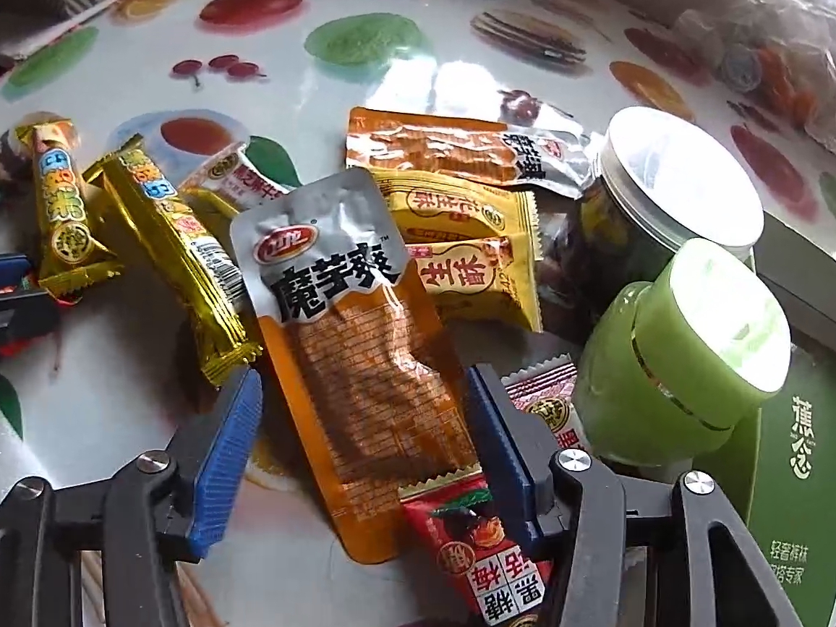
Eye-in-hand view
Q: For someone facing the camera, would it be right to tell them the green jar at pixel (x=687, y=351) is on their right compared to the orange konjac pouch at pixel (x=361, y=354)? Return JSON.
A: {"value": "no"}
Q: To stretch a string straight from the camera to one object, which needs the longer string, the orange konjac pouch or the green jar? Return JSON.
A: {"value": "the orange konjac pouch"}
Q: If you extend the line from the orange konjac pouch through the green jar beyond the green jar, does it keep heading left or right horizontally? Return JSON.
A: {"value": "right"}
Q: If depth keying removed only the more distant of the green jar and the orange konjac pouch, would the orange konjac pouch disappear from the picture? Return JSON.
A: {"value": "yes"}
